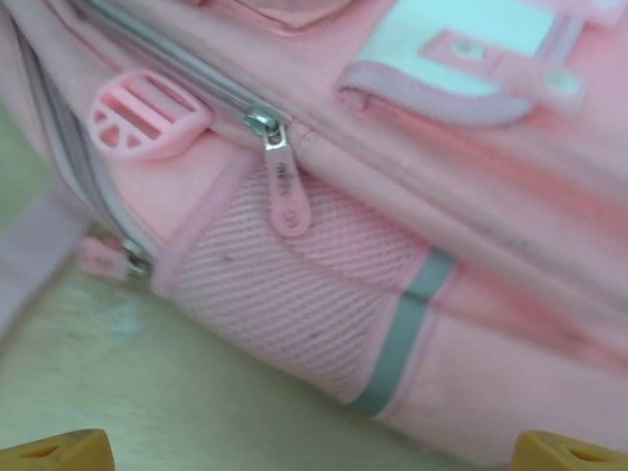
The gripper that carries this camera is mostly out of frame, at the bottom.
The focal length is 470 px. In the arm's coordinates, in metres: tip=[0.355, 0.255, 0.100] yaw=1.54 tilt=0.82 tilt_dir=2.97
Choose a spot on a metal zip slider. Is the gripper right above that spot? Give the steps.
Metal zip slider: at (291, 209)
Where the gripper would land: (279, 451)
Offset right in the image ≈ 0.000 m
Offset up in the image ≈ 0.077 m
Image right, in the arm's axes = (cos(yaw), sin(yaw)) = (cos(1.54), sin(1.54)) = (0.031, 1.000)
Image up, in the arm's axes = (-sin(yaw), cos(yaw)) = (-1.000, 0.031)
Move = offset right × image right + offset up × image up = 0.000 × (0.031, 1.000) + 0.077 × (-1.000, 0.031) = (-0.077, 0.002) m
Target = tip + move = (0.355, 0.255) + (-0.077, 0.002) = (0.278, 0.257) m
Distance to move = √((-0.077)² + 0.002²) = 0.077 m
Lined up (within 0.02 m)? 0.077 ≥ 0.02, so no
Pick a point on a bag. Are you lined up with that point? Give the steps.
Bag: at (421, 202)
Where the gripper would land: (279, 451)
Offset right in the image ≈ 0.042 m
Offset up in the image ≈ 0.078 m
Image right, in the arm's axes = (cos(yaw), sin(yaw)) = (cos(1.54), sin(1.54)) = (0.031, 1.000)
Image up, in the arm's axes = (-sin(yaw), cos(yaw)) = (-1.000, 0.031)
Move = offset right × image right + offset up × image up = 0.042 × (0.031, 1.000) + 0.078 × (-1.000, 0.031) = (-0.077, 0.044) m
Target = tip + move = (0.355, 0.255) + (-0.077, 0.044) = (0.278, 0.299) m
Distance to move = √((-0.077)² + 0.044²) = 0.089 m
Lined up (within 0.02 m)? 0.089 ≥ 0.02, so no
